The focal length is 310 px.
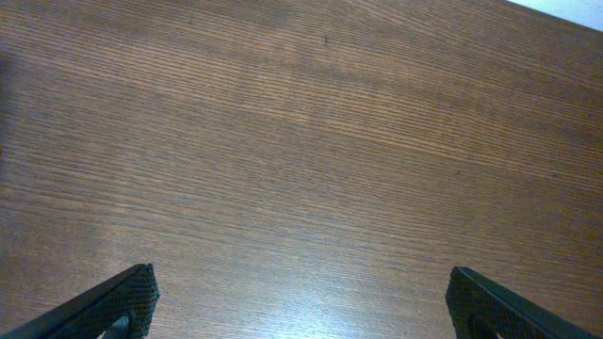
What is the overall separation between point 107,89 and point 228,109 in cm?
8.9

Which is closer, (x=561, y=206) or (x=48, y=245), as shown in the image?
(x=48, y=245)

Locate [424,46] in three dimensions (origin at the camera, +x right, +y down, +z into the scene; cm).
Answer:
(11.1, -10.8, 26.8)

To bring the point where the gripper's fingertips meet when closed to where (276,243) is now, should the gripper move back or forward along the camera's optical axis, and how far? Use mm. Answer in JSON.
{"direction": "forward", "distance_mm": 153}

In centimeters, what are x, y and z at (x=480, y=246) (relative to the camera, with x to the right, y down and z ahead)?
(16.7, 7.2, 28.0)

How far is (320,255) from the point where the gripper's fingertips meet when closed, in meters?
0.165

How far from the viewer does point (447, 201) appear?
0.899 feet

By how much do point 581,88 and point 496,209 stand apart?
0.495ft

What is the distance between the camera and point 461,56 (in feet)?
0.901

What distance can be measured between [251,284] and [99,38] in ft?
0.723

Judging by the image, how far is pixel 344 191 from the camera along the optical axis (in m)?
0.257

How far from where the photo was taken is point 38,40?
0.715 ft

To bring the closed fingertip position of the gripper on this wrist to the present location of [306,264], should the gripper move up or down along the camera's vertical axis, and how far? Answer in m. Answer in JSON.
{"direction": "down", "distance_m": 0.044}

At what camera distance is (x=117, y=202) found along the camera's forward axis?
0.228 metres

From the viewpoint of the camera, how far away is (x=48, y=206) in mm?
220

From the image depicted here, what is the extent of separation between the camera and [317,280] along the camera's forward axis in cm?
25.4

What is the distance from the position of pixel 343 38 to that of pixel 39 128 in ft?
0.794

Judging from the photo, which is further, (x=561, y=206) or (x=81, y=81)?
(x=561, y=206)

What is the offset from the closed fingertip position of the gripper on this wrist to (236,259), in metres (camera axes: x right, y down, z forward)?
(-0.050, 0.038, 0.148)

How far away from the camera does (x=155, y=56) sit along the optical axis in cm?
23.1

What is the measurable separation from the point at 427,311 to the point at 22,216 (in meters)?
0.332

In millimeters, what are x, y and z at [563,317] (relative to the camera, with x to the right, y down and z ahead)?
(259, 146, 297)

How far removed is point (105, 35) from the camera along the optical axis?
0.225 meters

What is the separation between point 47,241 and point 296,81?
0.725 feet
